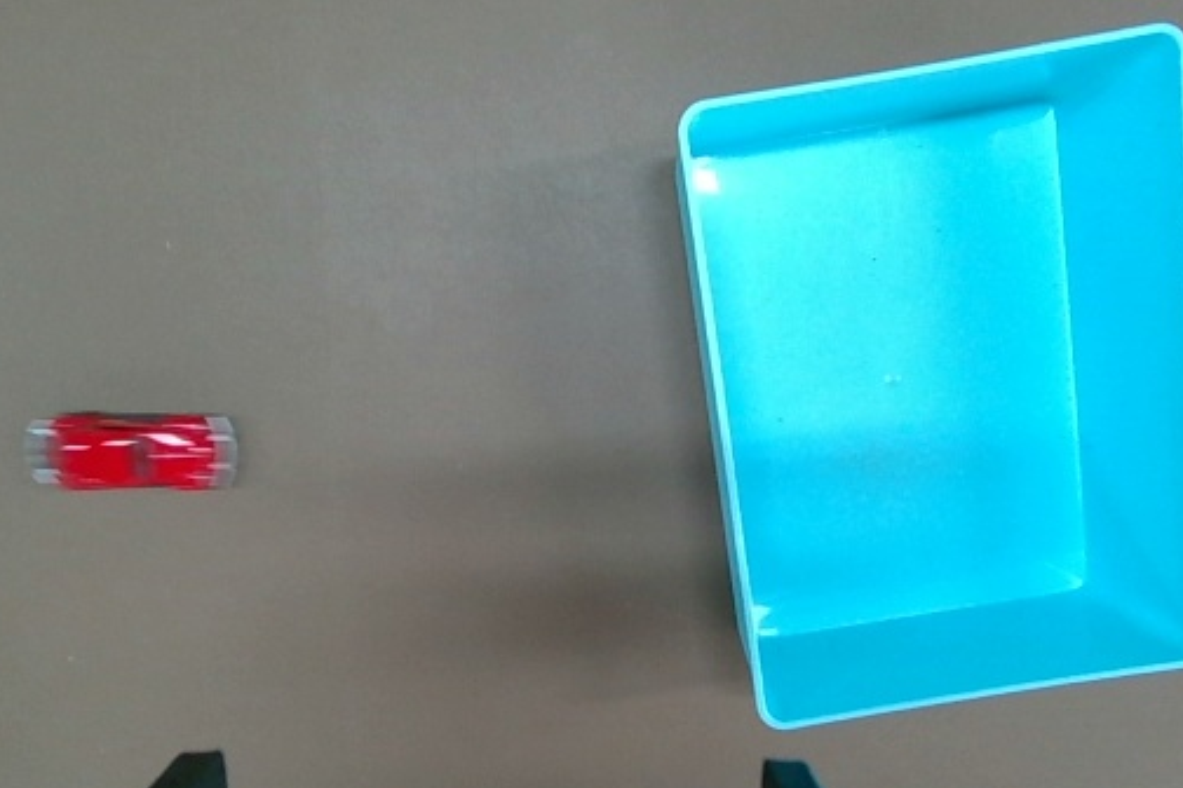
**With the gripper camera view in mind, would the glossy red car be narrower than 4in? Answer yes or no.**
yes

**In terms of the image's left and right, which way does the blue box near x=949, y=301 go to reach the glossy red car?**
left

**In the frame, which way do you look from the glossy red car to find the blue box near x=949, y=301: down or up?**
up

